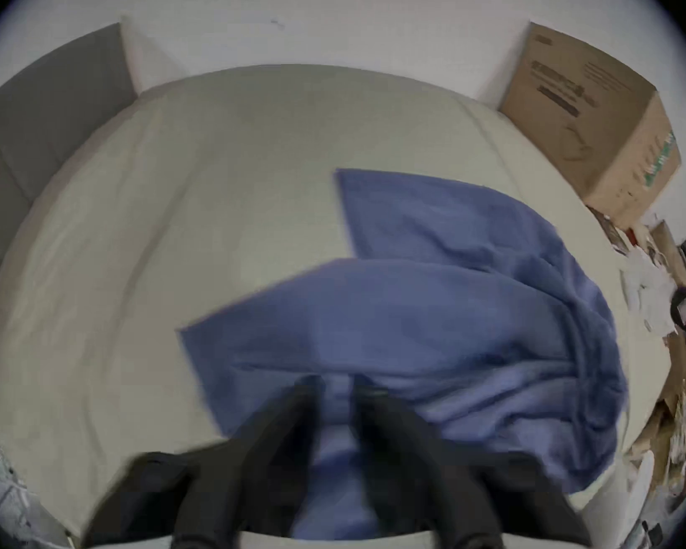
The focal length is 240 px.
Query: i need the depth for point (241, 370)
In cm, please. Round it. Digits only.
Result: 15
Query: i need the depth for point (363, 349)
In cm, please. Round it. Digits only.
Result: 16
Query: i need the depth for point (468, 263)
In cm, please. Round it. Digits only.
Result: 22
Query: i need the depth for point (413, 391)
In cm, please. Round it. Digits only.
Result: 15
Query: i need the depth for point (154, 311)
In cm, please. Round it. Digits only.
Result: 15
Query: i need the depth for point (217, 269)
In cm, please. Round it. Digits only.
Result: 18
